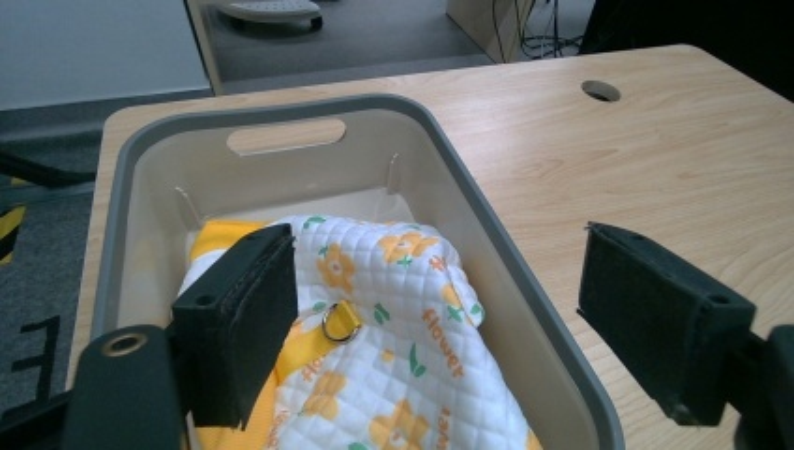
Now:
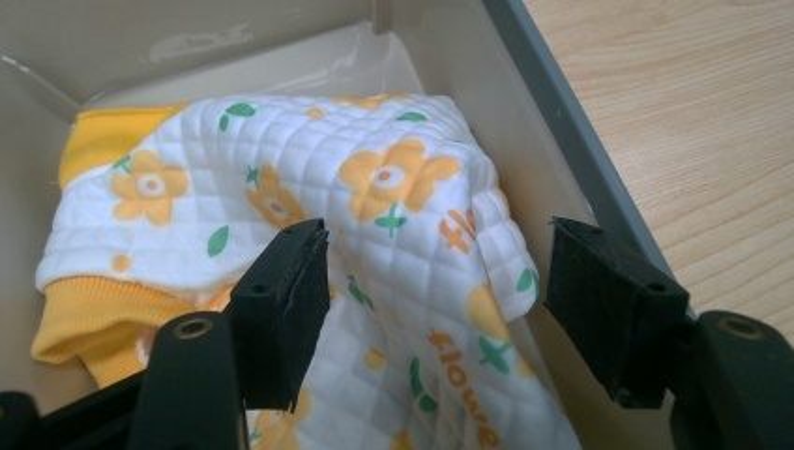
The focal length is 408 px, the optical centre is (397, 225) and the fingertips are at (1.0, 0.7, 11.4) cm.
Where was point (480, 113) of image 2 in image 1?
[451, 235]
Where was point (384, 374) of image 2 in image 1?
[393, 364]
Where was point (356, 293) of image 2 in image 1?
[380, 314]
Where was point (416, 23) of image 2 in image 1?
[413, 189]
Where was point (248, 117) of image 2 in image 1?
[321, 222]
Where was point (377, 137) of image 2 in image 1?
[396, 231]
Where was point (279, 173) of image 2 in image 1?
[342, 247]
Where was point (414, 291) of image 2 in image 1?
[416, 292]
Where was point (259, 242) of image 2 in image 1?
[314, 299]
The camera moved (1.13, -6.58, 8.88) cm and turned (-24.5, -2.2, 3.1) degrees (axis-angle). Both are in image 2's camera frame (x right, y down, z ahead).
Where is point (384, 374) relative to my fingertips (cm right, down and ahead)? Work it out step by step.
Same point in image 1: (393, 364)
Lens distortion: small
Without the rotation = (393, 364) rotated by (24.5, 2.2, -3.1) degrees = (411, 184)
Disparity in y = 184 − 374 = -190 px
Pixels from centre = 184 − 225 = -41 px
Depth = (focal length × move down − pixels from centre × move ahead) ÷ disparity = (408 × (-6.58) − (-41) × 8.88) ÷ (-190) = (-2684.64 − (-364.08)) ÷ (-190) = -2320.56 ÷ (-190) = 12.2 cm
Right of the camera = (x − centre x) × depth ÷ focal length = (384 − 397) × 12.2 ÷ 408 = -0.4 cm
Down from the camera = (y − centre y) × depth ÷ focal length = (374 − 225) × 12.2 ÷ 408 = 4.5 cm
From the fingertips = (right, down, depth) − fingertips = (-0.4, 4.5, 12.2) − (1.0, 0.7, 11.4) = (-1.4, 3.8, 0.8) cm
Between the fingers? no
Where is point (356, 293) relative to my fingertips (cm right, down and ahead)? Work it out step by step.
Same point in image 1: (380, 314)
Lens distortion: small
Without the rotation = (380, 314) rotated by (24.5, 2.2, -3.1) degrees = (396, 137)
Disparity in y = 137 − 293 = -156 px
Pixels from centre = 137 − 225 = -88 px
Depth = (focal length × move down − pixels from centre × move ahead) ÷ disparity = (408 × (-6.58) − (-88) × 8.88) ÷ (-156) = (-2684.64 − (-781.44)) ÷ (-156) = -1903.2 ÷ (-156) = 12.2 cm
Right of the camera = (x − centre x) × depth ÷ focal length = (356 − 397) × 12.2 ÷ 408 = -1.2 cm
Down from the camera = (y − centre y) × depth ÷ focal length = (293 − 225) × 12.2 ÷ 408 = 2.0 cm
From the fingertips = (right, down, depth) − fingertips = (-1.2, 2.0, 12.2) − (1.0, 0.7, 11.4) = (-2.2, 1.3, 0.8) cm
Between the fingers? maybe
